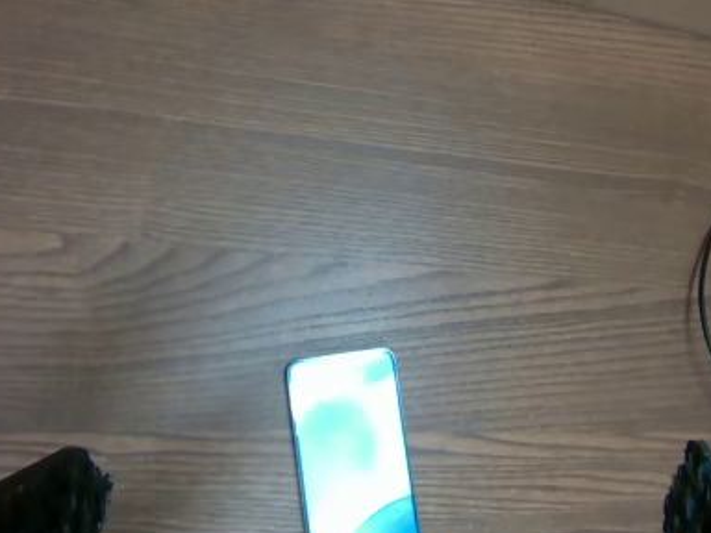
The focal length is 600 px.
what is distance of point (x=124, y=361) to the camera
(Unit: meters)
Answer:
0.391 meters
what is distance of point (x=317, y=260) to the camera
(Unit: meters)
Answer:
0.434 meters
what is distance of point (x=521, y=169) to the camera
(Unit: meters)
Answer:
0.490 meters
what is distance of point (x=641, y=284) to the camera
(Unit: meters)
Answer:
0.496 meters
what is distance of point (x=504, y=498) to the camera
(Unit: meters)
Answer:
0.431 meters
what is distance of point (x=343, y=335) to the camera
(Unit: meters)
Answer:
0.427 meters
